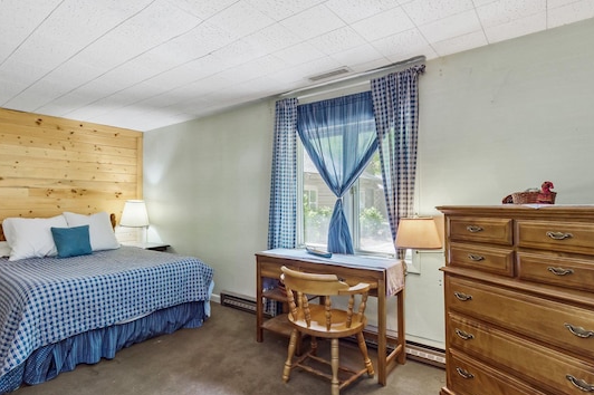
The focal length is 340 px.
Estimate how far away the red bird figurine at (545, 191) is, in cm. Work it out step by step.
Endpoints: (547, 180), (547, 204)
Actual size ≈ 12.2 cm
Size in pixels = 204 - 180 = 24 px
Depth = focal length × actual size / size in pixels = 340 × 12.2 / 24 = 172.8 cm
